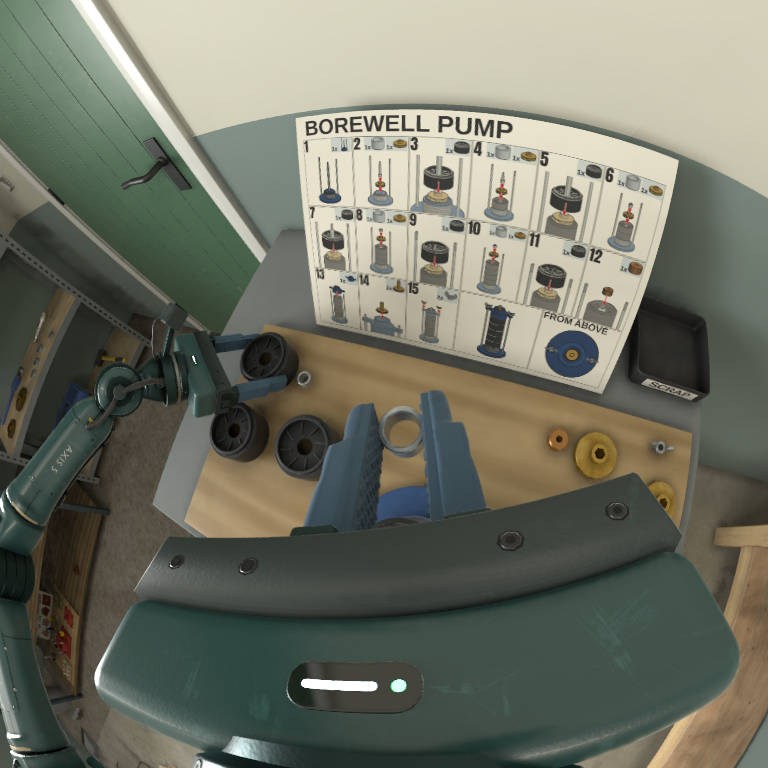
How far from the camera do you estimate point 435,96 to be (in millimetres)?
296

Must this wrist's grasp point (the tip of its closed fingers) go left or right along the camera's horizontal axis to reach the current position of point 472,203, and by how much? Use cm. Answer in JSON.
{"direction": "right", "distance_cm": 8.5}

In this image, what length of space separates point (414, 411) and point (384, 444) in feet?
0.061

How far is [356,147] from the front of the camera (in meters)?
0.329

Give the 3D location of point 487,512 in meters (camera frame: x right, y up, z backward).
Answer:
(0.019, -0.024, -0.061)

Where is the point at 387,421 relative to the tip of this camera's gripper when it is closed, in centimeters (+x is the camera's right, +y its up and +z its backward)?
(-0.6, -0.1, 0.4)

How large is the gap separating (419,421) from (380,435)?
1.7 centimetres

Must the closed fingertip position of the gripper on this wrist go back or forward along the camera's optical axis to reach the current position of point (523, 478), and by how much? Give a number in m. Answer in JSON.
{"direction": "forward", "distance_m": 0.227}

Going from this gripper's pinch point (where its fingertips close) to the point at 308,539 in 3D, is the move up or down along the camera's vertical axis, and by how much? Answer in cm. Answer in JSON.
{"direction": "down", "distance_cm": 1.7}

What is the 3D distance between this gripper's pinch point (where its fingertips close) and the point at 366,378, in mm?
315

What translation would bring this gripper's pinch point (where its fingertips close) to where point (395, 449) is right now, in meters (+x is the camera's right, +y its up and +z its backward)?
(-0.003, -0.012, 0.011)

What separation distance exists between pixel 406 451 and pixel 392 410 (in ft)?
0.061

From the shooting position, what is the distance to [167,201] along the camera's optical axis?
0.636 metres

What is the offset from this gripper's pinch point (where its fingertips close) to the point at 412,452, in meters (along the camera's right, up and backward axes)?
(0.004, -0.014, 0.009)

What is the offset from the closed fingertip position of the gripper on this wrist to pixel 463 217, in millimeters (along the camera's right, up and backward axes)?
(78, 193, -188)

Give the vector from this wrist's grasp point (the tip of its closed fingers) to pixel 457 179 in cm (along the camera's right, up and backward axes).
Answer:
(6.9, 22.7, -16.4)

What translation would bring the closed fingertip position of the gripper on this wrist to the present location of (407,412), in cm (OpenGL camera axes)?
(0.2, 0.3, 0.6)

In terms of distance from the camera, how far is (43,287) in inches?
48.31

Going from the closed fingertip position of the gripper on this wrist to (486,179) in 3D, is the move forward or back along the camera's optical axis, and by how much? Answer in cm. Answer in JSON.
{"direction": "forward", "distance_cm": 15.2}

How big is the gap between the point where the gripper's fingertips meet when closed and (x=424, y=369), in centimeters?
30.6
